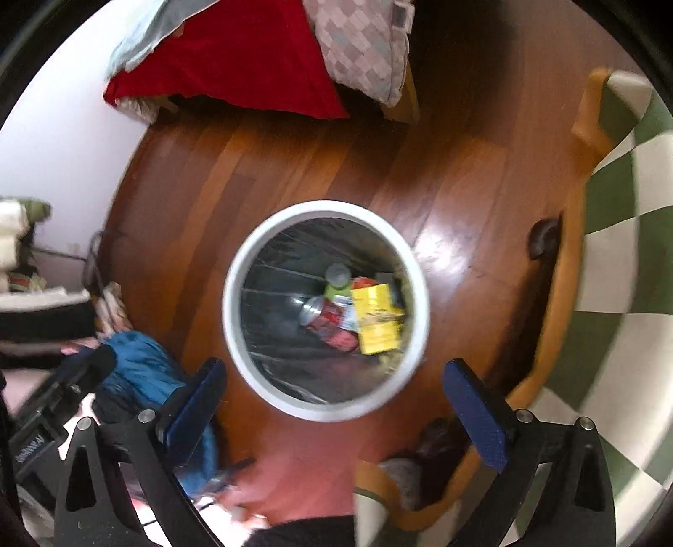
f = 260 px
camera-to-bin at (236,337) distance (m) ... 0.312
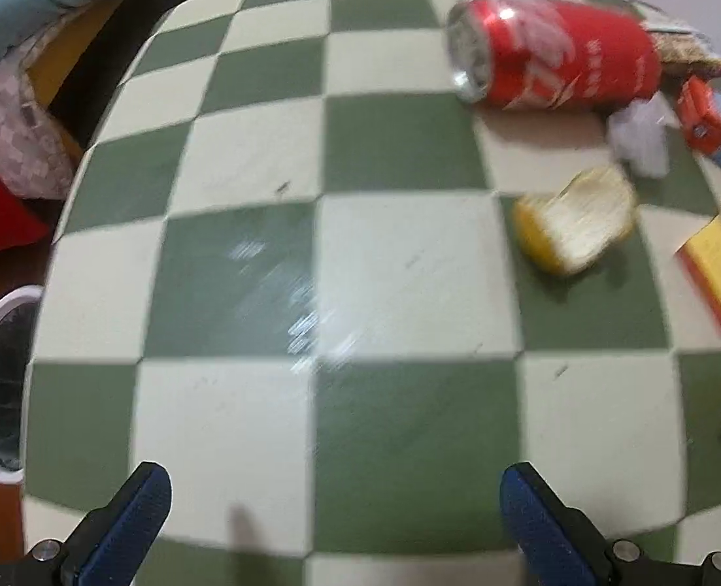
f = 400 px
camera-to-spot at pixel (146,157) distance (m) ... 0.209
